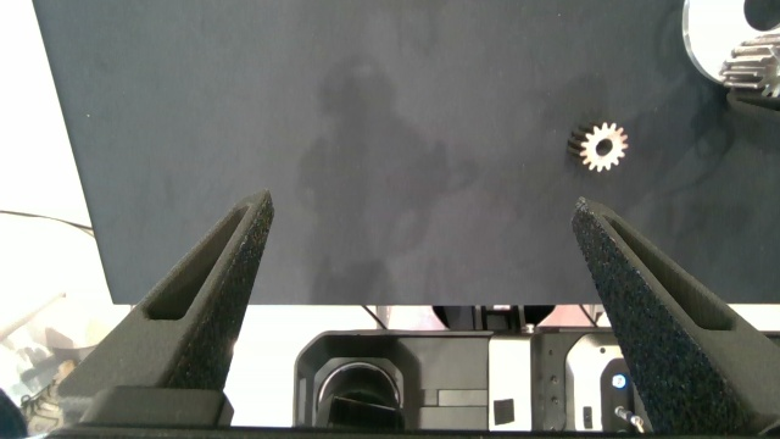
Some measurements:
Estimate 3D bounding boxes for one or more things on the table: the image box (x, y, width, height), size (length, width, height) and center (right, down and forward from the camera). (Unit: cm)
small metal gear: [569, 122, 60, 50]; [4.7, 4.2, 2.4]; [18.7, -6.6, 35.3] cm

